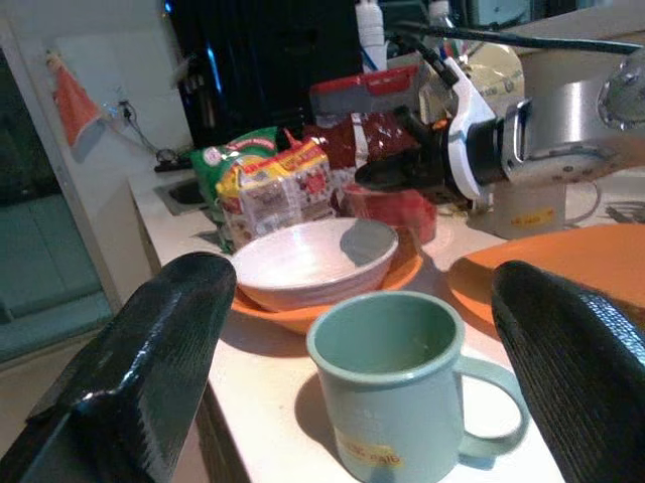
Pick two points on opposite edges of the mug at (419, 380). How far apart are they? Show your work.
Real size ~ 8.7 cm
Edges: (329, 415), (476, 359)
Size in the image = sqrt((476 - 329)**2 + (415 - 359)**2) = 157 px
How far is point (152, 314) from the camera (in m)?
0.069
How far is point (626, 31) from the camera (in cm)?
47.7
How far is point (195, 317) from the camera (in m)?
0.078
